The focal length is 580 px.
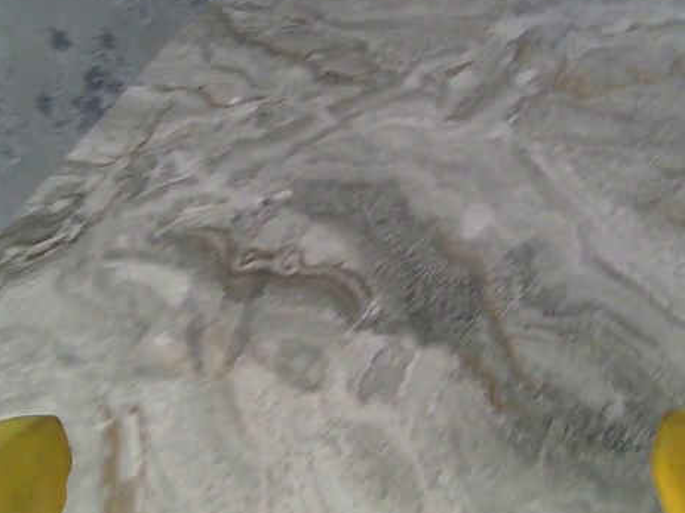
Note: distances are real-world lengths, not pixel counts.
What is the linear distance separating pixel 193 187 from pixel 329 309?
8.3 centimetres

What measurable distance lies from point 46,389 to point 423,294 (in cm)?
12.8

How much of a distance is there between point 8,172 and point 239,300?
16.6 centimetres

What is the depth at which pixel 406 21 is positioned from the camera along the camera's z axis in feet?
0.878

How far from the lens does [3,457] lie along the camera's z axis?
80 mm

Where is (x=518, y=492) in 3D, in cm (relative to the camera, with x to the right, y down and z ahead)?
(4.5, 6.1, 15.2)

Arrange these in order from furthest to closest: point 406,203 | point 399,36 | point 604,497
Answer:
point 399,36
point 406,203
point 604,497

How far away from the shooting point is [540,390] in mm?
165

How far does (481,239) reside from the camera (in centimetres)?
19.6

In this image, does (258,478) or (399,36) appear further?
(399,36)

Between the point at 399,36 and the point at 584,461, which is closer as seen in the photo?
the point at 584,461

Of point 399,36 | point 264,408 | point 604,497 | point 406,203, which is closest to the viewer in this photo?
point 604,497

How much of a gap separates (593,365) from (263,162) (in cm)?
14.2

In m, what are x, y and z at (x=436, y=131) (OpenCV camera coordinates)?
(0.037, -0.049, 0.226)

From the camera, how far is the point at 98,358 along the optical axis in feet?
0.647

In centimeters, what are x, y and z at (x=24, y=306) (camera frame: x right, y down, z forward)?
(-11.7, 1.8, 21.5)

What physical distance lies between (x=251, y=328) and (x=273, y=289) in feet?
0.050

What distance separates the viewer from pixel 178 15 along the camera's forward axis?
0.364 m

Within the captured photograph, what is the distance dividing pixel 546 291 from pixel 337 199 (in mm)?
81

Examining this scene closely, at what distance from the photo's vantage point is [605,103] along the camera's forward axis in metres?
0.219

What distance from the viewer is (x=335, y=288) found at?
0.642ft

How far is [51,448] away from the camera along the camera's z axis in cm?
9.1

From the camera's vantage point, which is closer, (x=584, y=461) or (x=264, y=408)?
(x=584, y=461)
